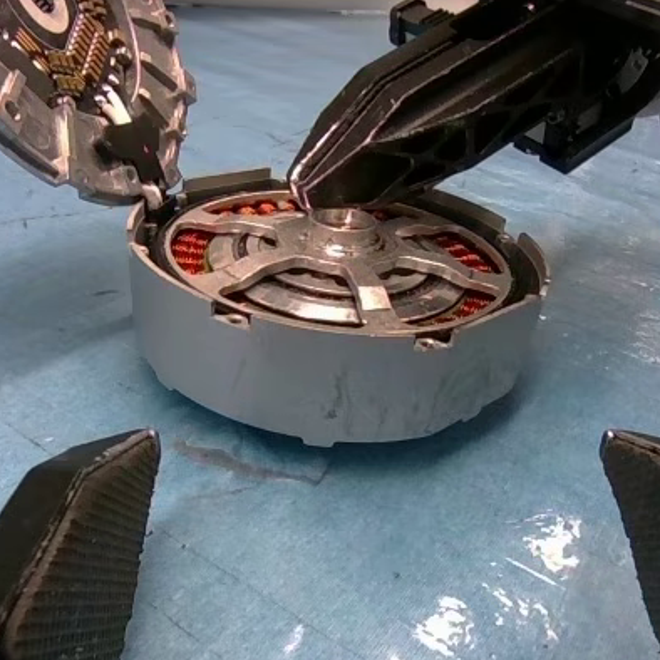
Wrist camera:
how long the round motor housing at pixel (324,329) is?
around 3.2 inches
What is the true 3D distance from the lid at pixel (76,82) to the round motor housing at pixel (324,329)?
around 3.4 inches
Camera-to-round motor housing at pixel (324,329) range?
around 4.4 inches
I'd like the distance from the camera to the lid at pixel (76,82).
around 5.6 inches
